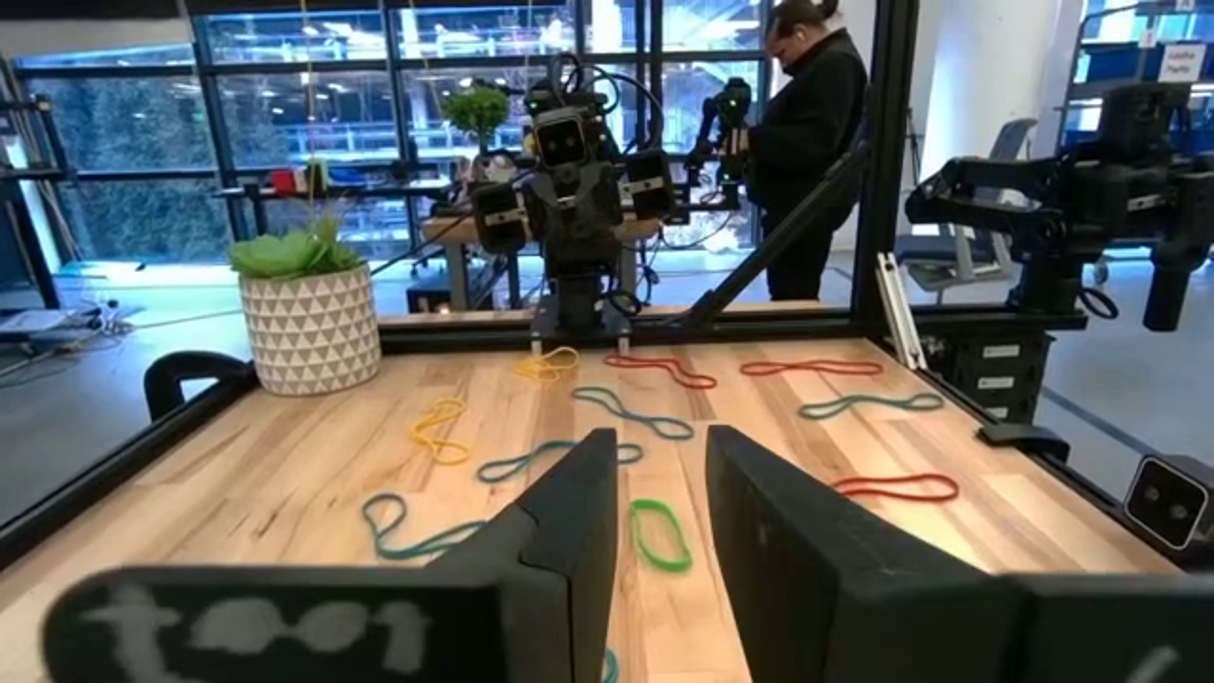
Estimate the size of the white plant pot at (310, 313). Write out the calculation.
Physical size ≈ 12.2 cm
Edge pixels: (304, 278), (321, 393)
Size in pixels = sqrt((321 - 304)^2 + (393 - 278)^2) = 116 px
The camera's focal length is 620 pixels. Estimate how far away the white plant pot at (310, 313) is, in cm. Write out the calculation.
Depth = focal length * physical size / size in pixels = 620 * 12.2 / 116 = 65.2 cm
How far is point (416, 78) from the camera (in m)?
3.76
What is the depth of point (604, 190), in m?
0.57
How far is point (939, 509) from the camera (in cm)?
42.4
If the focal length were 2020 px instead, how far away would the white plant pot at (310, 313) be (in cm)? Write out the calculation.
Depth = focal length * physical size / size in pixels = 2020 * 12.2 / 116 = 212.4 cm
